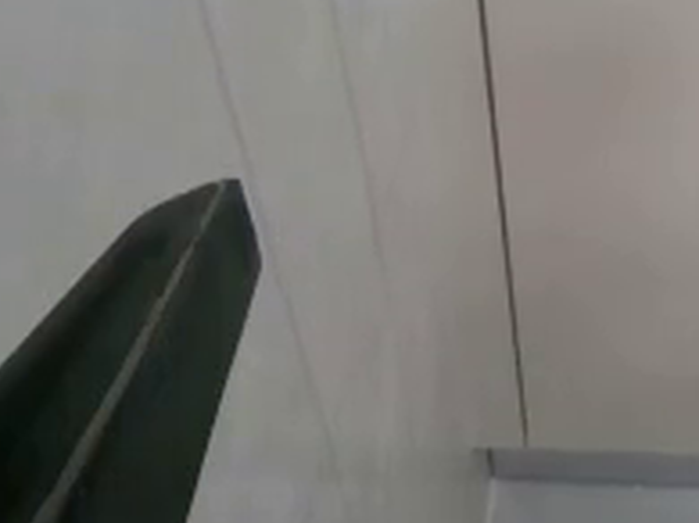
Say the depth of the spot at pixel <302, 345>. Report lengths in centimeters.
36.0
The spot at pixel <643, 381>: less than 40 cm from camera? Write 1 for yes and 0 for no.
0
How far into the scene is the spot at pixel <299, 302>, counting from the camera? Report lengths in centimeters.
35.3
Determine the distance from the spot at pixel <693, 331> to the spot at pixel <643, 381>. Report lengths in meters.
0.052
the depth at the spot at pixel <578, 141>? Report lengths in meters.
0.552
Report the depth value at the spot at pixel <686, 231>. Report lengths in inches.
22.9
